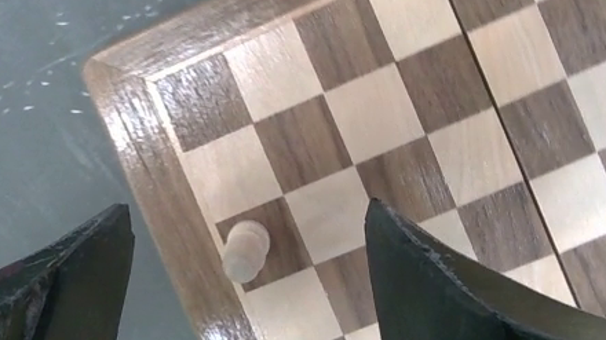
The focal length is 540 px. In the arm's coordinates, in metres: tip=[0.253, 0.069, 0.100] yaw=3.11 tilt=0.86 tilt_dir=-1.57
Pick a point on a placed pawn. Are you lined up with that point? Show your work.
Placed pawn: pixel (245, 249)
Where the gripper would land, going straight down: (259, 191)
Offset right in the image ≈ -0.003 m
Offset up in the image ≈ -0.017 m
Image right, in the arm's axes = (cos(yaw), sin(yaw)) = (cos(3.11), sin(3.11)) = (-1.000, 0.032)
Image up, in the arm's axes = (-sin(yaw), cos(yaw)) = (-0.032, -1.000)
Move = offset right × image right + offset up × image up = -0.003 × (-1.000, 0.032) + (-0.017) × (-0.032, -1.000) = (0.004, 0.017) m
Goal = tip + move = (0.253, 0.069) + (0.004, 0.017) = (0.257, 0.086) m
Length of the move = √(0.004² + 0.017²) = 0.017 m
Lined up (within 0.02 m)? 0.017 < 0.02, so yes
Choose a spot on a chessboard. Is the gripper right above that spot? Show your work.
Chessboard: pixel (481, 64)
Where the gripper would land, going straight down: (259, 191)
Offset right in the image ≈ 0.084 m
Offset up in the image ≈ 0.050 m
Image right, in the arm's axes = (cos(yaw), sin(yaw)) = (cos(3.11), sin(3.11)) = (-1.000, 0.032)
Image up, in the arm's axes = (-sin(yaw), cos(yaw)) = (-0.032, -1.000)
Move = offset right × image right + offset up × image up = 0.084 × (-1.000, 0.032) + 0.050 × (-0.032, -1.000) = (-0.086, -0.047) m
Goal = tip + move = (0.253, 0.069) + (-0.086, -0.047) = (0.167, 0.022) m
Length of the move = √((-0.086)² + (-0.047)²) = 0.098 m
Lined up (within 0.02 m)? 0.098 ≥ 0.02, so no
